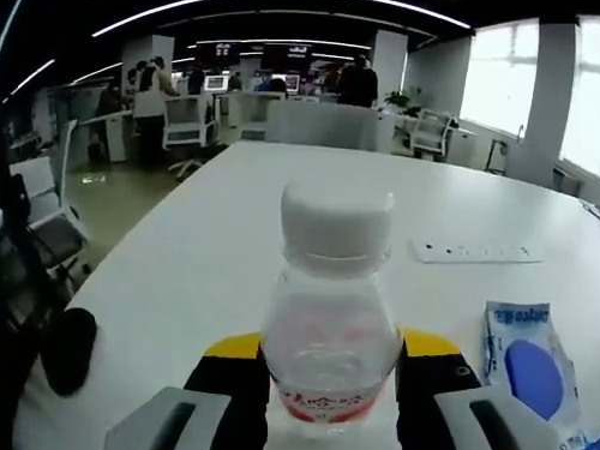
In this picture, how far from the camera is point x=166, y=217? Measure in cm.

39 cm

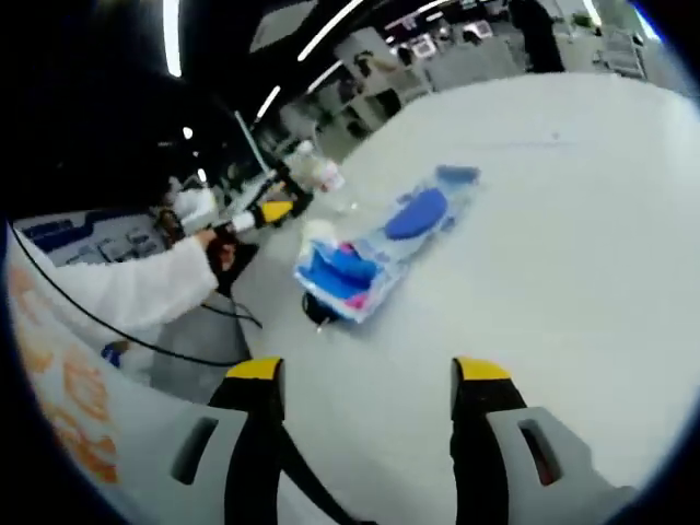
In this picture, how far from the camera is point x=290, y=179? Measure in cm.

82 cm

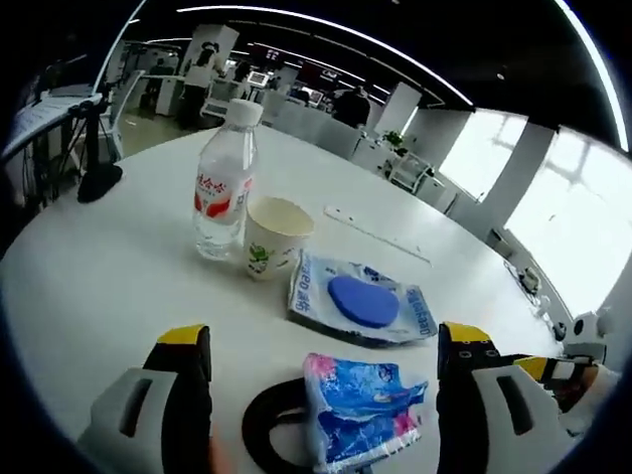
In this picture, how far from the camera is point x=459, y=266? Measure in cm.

54 cm

